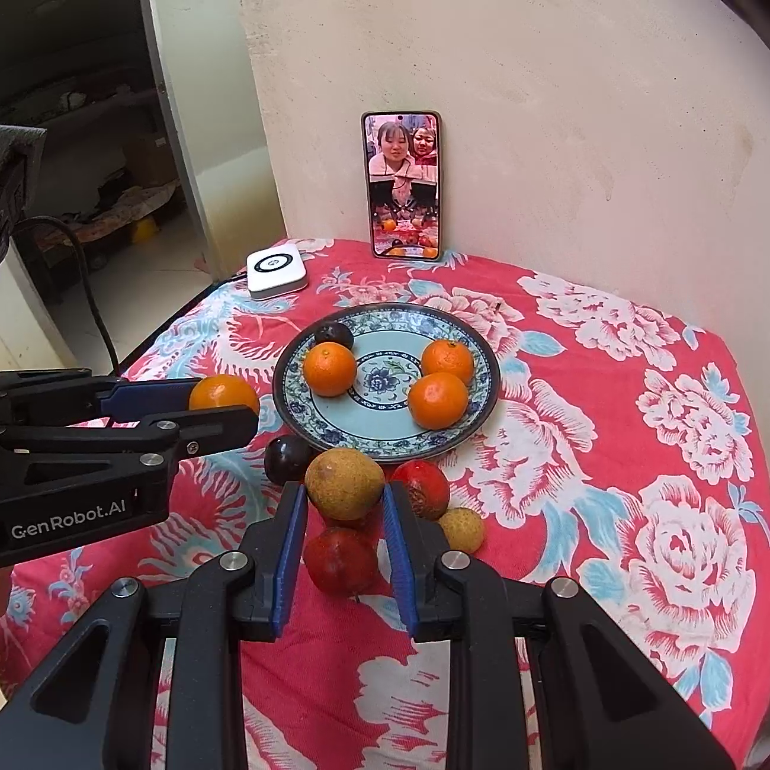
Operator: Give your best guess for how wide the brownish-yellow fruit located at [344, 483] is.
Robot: Roughly 1.0 inches
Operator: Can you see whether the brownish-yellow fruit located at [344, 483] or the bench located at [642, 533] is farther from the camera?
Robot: The bench
